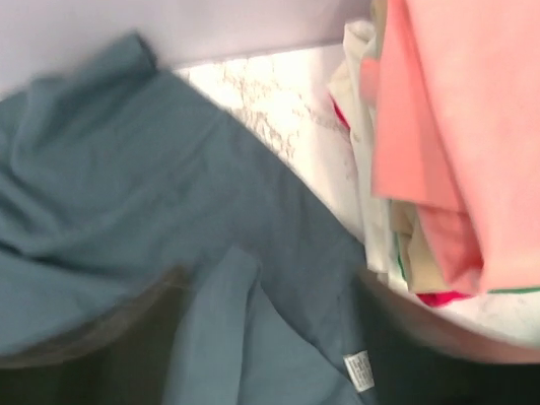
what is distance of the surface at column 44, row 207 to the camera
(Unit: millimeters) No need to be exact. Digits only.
312
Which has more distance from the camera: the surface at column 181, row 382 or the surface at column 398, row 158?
surface at column 181, row 382
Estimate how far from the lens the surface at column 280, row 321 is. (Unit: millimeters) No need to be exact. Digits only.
309
